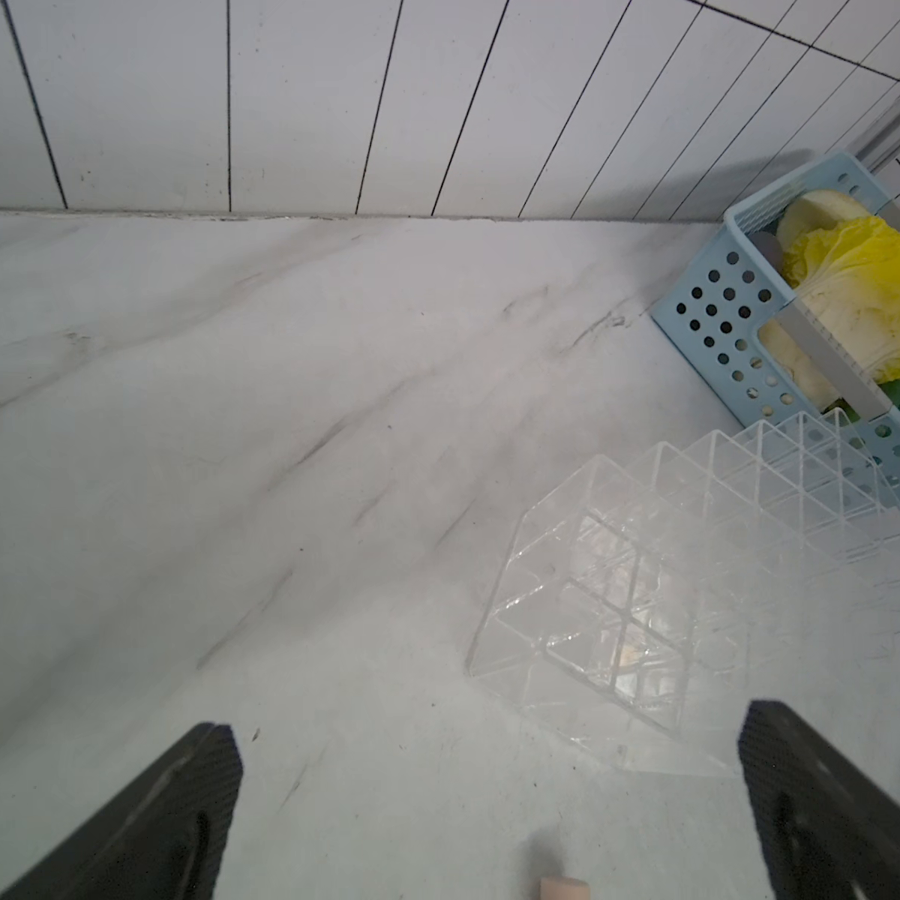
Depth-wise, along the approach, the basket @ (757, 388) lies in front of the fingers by 25 centimeters.
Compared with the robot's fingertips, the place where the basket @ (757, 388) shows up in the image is higher.
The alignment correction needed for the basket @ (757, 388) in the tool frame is 20 centimeters to the right and 3 centimeters down.
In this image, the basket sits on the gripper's right.
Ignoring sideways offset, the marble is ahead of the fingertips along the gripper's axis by 11 centimeters.
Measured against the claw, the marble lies left.
